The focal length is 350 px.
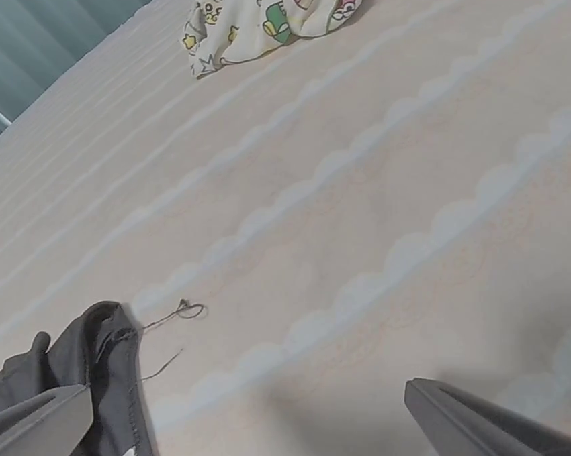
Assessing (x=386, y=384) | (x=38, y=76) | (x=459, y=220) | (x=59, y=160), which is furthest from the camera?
(x=38, y=76)

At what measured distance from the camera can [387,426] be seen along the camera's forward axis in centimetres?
12.0

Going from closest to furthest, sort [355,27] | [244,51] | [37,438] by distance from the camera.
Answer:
[37,438] < [355,27] < [244,51]

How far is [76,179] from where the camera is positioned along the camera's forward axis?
0.377 meters

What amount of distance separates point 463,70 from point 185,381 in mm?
248

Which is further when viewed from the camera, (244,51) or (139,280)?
(244,51)

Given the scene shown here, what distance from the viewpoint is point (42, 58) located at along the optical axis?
1.201 m

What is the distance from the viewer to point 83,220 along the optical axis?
0.307 m

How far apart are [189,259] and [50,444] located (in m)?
0.155

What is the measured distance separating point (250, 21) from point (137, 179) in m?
0.198

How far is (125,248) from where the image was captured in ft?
0.818

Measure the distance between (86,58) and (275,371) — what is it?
1.195m

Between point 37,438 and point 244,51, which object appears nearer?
point 37,438

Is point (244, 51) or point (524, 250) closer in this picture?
point (524, 250)

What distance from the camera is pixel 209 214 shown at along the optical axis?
9.07 inches

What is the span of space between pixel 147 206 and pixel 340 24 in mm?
240

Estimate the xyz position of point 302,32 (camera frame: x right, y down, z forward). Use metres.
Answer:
(0.020, -0.186, 0.307)

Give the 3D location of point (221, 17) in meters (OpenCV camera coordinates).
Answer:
(-0.063, -0.224, 0.329)

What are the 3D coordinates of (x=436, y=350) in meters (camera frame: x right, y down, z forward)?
(0.060, 0.047, 0.129)

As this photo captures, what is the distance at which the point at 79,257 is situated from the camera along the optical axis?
10.80 inches

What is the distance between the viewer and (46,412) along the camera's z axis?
6.5cm

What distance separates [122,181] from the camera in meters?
0.314

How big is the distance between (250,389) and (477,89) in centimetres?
20.7
